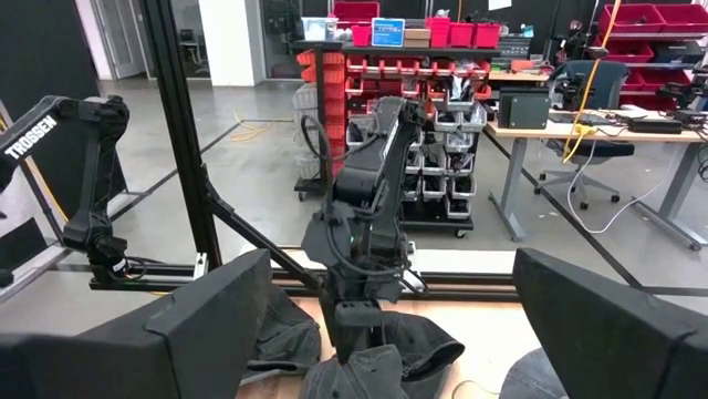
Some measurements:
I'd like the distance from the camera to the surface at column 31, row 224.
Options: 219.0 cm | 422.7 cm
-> 219.0 cm
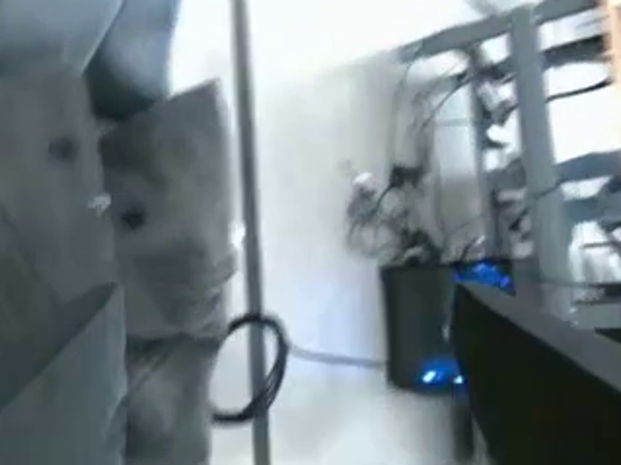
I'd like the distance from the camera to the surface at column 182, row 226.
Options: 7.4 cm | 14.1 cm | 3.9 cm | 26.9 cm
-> 26.9 cm
